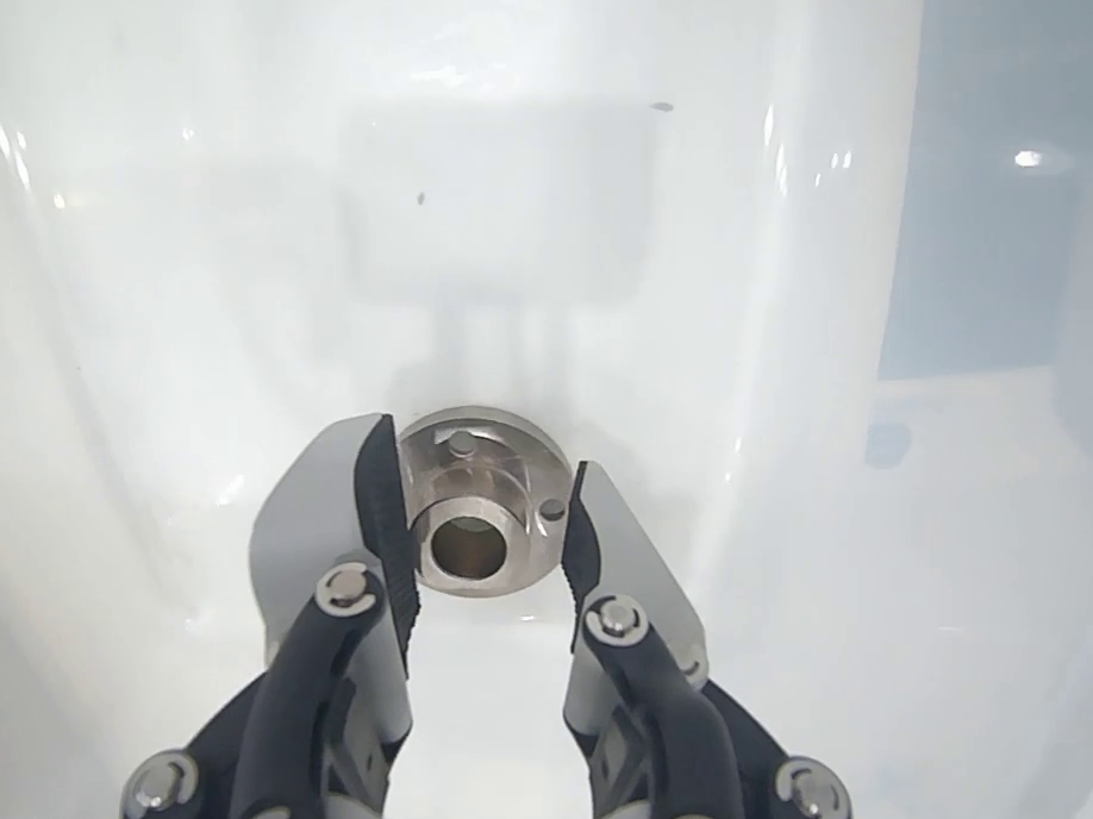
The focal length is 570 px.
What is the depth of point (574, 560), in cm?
11.4
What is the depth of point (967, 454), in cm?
14.9
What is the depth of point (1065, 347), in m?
0.134
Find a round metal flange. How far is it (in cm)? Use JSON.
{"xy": [486, 483], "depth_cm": 13.5}
